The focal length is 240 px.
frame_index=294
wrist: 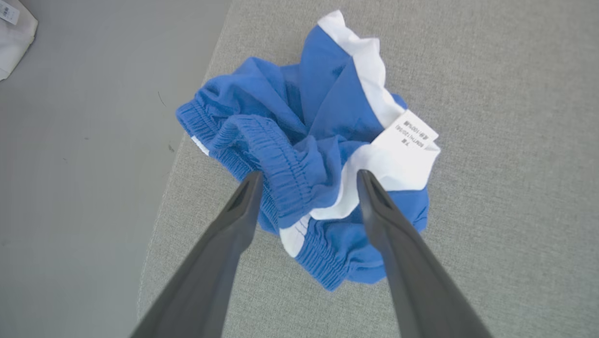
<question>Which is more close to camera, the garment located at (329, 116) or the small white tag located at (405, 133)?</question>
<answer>small white tag</answer>
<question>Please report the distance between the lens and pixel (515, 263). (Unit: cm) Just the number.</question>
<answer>17</answer>
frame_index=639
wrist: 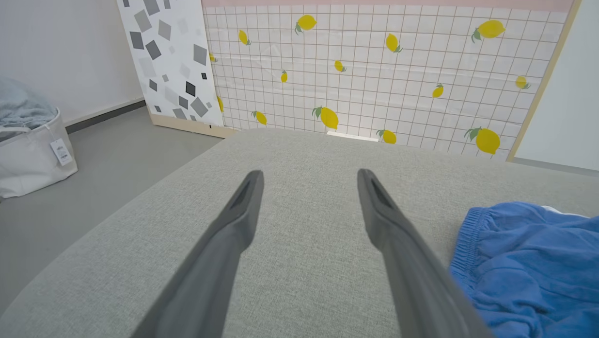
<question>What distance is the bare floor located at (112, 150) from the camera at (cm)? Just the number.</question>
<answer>125</answer>
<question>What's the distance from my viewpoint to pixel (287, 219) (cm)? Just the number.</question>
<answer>29</answer>
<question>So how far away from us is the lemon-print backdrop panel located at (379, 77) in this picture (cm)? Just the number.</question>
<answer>85</answer>
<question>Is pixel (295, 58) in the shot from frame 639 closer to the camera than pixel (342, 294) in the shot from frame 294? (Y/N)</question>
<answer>N</answer>
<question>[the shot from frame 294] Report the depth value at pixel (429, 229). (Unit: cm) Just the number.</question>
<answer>18</answer>
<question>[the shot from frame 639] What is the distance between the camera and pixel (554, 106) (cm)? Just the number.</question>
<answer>82</answer>
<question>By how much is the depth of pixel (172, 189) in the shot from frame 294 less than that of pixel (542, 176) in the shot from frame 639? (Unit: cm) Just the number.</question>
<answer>12</answer>
